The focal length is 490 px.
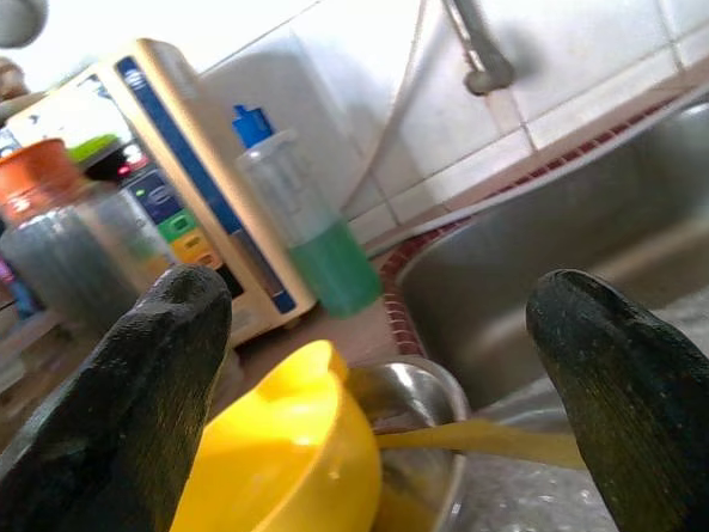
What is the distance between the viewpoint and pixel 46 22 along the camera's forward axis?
20.45 inches

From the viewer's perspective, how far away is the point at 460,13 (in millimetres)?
507

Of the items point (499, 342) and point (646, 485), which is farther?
point (499, 342)

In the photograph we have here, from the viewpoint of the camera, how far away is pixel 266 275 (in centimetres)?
42.7

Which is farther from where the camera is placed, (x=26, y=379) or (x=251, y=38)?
(x=251, y=38)

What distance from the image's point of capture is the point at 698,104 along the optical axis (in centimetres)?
47.5

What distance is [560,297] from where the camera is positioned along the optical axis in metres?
0.09

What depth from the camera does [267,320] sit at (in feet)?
1.44

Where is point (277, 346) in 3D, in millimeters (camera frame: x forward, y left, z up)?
(453, 72, -75)

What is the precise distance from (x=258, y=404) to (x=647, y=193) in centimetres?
47.4

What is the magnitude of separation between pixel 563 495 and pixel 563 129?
508 mm

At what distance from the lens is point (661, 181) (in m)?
0.51

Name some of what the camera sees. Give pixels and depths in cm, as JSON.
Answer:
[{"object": "yellow bowl", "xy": [287, 454], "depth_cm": 22.7}]

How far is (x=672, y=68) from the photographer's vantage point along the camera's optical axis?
0.56 meters

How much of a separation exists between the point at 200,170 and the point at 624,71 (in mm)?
497

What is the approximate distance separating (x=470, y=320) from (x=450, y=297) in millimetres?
37

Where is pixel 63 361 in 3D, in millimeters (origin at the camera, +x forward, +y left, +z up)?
(350, 213, -70)

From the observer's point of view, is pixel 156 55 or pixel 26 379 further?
pixel 156 55
